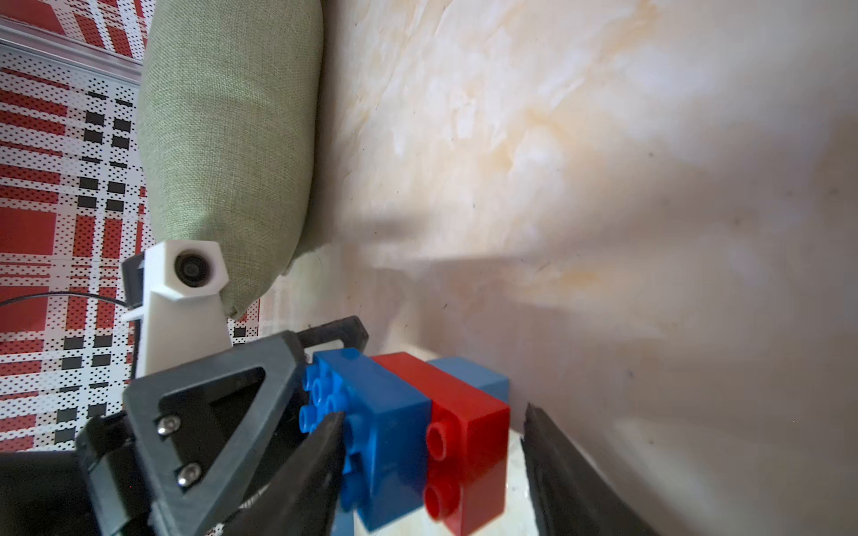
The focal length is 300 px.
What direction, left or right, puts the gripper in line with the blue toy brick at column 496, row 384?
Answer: right
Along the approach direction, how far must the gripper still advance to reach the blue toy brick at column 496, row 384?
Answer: about 2.5 cm
